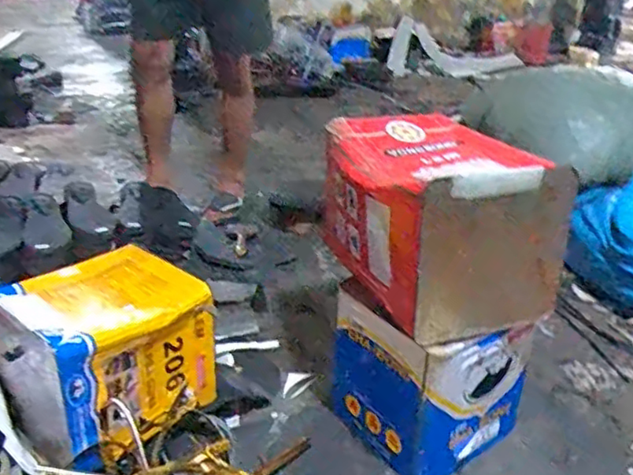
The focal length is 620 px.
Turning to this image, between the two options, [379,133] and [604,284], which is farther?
[604,284]

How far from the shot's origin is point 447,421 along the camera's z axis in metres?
0.918

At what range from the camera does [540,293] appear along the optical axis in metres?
0.874

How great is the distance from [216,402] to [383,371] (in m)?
0.290

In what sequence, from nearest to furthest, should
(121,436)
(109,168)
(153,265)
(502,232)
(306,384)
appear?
(502,232)
(121,436)
(153,265)
(306,384)
(109,168)

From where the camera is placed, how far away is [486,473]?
97.0 cm

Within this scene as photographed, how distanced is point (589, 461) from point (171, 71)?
1.193 m

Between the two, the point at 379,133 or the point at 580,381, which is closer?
the point at 379,133

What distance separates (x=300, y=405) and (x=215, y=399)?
0.153 metres

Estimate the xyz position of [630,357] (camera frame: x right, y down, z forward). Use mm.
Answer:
(624, 238, 1218)

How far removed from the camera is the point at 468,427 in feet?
3.072

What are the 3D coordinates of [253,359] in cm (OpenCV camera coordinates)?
(-12.0, 23.2, 118.5)

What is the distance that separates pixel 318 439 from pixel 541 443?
367 millimetres

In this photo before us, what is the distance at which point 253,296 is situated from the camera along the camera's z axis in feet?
4.451

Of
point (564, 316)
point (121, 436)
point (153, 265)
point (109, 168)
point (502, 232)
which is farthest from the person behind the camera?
point (109, 168)

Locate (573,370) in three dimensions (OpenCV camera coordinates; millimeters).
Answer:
(490, 254, 1170)

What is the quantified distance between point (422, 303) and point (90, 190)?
97.7 cm

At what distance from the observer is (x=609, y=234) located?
1.325 m

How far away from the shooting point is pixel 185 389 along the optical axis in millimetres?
986

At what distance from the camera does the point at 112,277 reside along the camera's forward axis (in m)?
0.976

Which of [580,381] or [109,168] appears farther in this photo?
[109,168]

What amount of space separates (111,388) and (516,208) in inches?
24.09

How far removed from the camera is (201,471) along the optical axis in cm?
87.7
